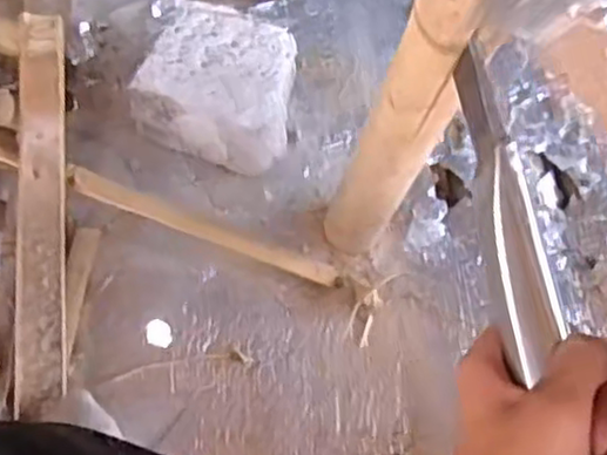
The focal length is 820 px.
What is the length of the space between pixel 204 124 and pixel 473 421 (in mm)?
395

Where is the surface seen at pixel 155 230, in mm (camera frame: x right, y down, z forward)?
(-125, 2, 685)

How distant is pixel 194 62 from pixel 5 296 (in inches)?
9.71

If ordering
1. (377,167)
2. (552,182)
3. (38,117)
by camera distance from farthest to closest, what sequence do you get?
(552,182), (38,117), (377,167)

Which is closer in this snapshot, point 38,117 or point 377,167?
point 377,167

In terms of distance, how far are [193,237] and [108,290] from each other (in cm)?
8.1

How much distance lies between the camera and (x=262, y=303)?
65.9cm

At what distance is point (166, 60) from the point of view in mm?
687

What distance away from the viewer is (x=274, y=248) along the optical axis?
685 mm

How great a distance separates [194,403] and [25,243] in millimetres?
174

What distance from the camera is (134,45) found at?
2.607 ft

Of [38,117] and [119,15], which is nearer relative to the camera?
[38,117]

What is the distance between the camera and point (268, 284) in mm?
667

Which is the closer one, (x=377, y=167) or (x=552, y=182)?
(x=377, y=167)

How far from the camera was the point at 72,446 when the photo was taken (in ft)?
1.452

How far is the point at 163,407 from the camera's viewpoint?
0.614m

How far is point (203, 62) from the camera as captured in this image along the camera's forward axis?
2.263 feet

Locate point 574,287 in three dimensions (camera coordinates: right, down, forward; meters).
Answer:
(0.226, 0.050, 0.688)

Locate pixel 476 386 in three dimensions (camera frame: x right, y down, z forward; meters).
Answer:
(0.078, 0.072, 0.375)

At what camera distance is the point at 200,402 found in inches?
24.37

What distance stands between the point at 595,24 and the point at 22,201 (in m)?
0.574

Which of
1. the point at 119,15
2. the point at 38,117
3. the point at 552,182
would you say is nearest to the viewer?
the point at 38,117

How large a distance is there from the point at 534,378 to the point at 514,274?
4.9 cm
